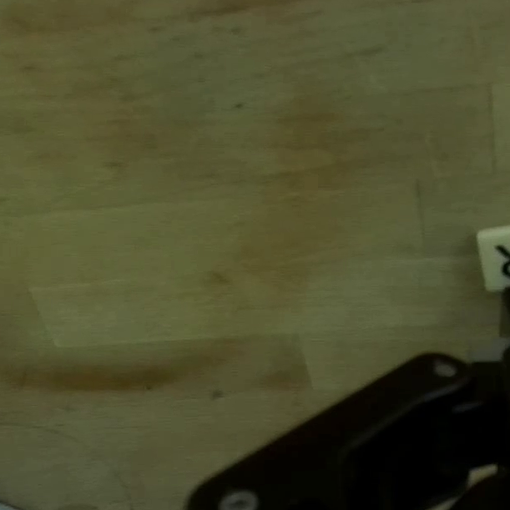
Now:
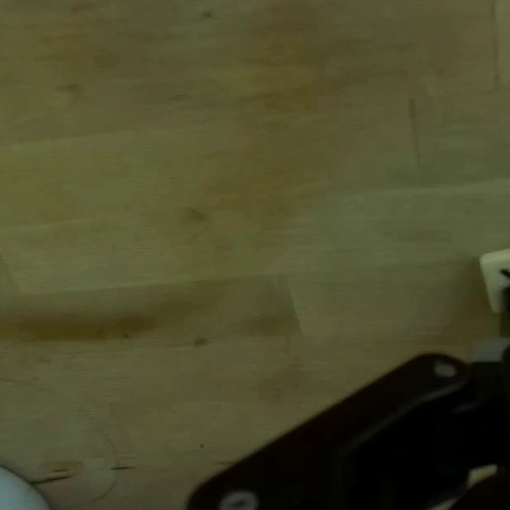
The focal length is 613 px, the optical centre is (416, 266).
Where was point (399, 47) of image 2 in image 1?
[407, 137]
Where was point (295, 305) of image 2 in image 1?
[307, 362]
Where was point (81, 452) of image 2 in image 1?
[96, 497]
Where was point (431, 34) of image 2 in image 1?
[435, 126]
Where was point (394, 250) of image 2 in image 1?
[399, 313]
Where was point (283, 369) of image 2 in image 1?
[293, 421]
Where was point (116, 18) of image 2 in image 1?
[159, 108]
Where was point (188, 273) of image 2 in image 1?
[209, 330]
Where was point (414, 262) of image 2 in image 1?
[417, 324]
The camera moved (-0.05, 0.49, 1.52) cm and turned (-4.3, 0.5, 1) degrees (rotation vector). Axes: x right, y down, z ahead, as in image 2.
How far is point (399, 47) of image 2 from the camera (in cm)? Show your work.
In image 1: (407, 137)
Lens distortion: small
Corrected for the turn = (407, 137) rotated by (4.3, -0.5, -1) degrees = (399, 88)
Disparity in y = 88 − 47 = 41 px
Pixels from centre = 88 − 266 = -178 px
Depth = (focal length × move down − pixels from centre × move ahead) / disparity = (613 × 0.49 − (-178) × 1.52) / 41 = (300.37 − (-270.56)) / 41 = 570.93 / 41 = 13.9 cm
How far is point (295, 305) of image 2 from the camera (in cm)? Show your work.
In image 1: (307, 362)
Lens distortion: small
Corrected for the turn = (307, 362) rotated by (4.3, -0.5, -1) degrees = (304, 317)
Disparity in y = 317 − 305 = 12 px
Pixels from centre = 317 − 266 = 51 px
Depth = (focal length × move down − pixels from centre × move ahead) / disparity = (613 × 0.49 − 51 × 1.52) / 12 = (300.37 − 77.52) / 12 = 222.85 / 12 = 18.6 cm
